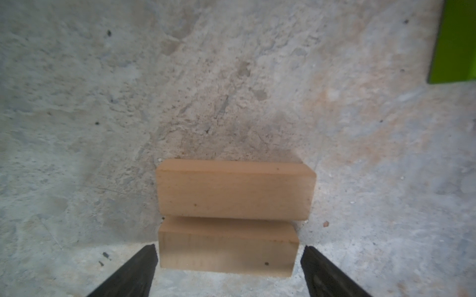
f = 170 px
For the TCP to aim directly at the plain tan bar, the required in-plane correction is 0.0 cm to the right and 0.8 cm up.
